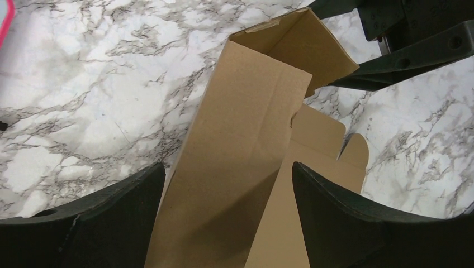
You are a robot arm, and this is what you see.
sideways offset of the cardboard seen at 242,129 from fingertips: Right 10 mm.
